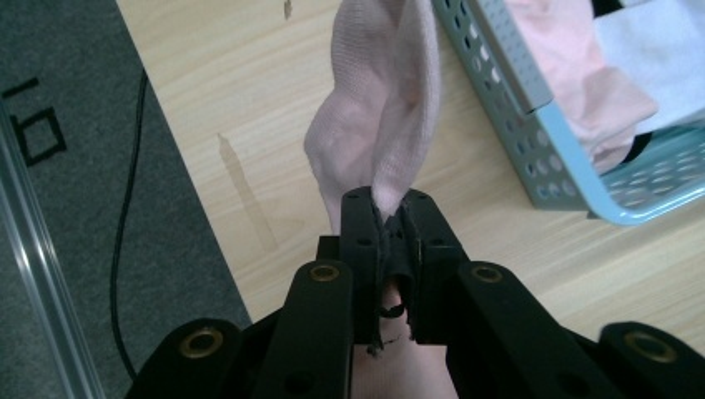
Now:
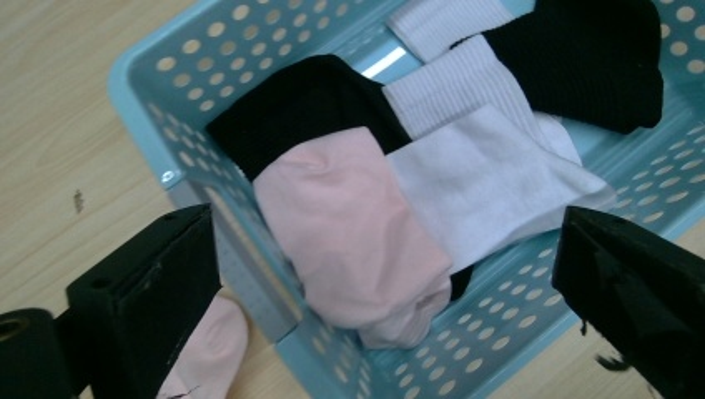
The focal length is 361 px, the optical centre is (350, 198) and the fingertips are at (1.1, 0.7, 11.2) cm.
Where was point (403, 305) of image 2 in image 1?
[606, 135]
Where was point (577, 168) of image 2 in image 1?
out of view
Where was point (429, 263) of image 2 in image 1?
[638, 104]
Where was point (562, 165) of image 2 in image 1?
out of view
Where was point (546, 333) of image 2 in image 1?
out of view
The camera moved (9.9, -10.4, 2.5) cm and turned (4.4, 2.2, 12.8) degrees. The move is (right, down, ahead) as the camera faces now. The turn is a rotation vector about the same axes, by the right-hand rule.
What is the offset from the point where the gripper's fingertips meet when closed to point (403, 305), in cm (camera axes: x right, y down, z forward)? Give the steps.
Match in image 1: (606, 135)
Lens distortion: small
With the camera's turn undone = (606, 135) rotated by (-4.4, -2.2, -12.8) degrees = (566, 113)
Shift in y = 113 - 305 = -192 px
Pixels from centre = 113 - 198 = -85 px
Depth = (focal length * move down - pixels from centre * move ahead) / shift = (361 * (-10.4) - (-85) * 2.5) / (-192) = (-3754.4 - (-212.5)) / (-192) = -3541.9 / (-192) = 18.4 cm
Right of the camera = (x - centre x) * depth / focal length = (403 - 350) * 18.4 / 361 = 2.7 cm
Down from the camera = (y - centre y) * depth / focal length = (305 - 198) * 18.4 / 361 = 5.5 cm
Offset = (right, down, depth) - fingertips = (2.7, 5.5, 18.4) - (1.1, 0.7, 11.2) = (1.6, 4.8, 7.2) cm
Would closing now pinch that exact spot? no
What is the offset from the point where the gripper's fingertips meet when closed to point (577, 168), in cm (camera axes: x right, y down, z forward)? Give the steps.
Match in image 1: out of view, so can't triangulate
Estimated depth: about 19.8 cm
Right of the camera: about 12.6 cm
Down from the camera: about -1.7 cm
Offset = (right, down, depth) - fingertips = (12.6, -1.7, 19.8) - (1.1, 0.7, 11.2) = (11.5, -2.4, 8.6) cm
Would closing now pinch that exact spot? no
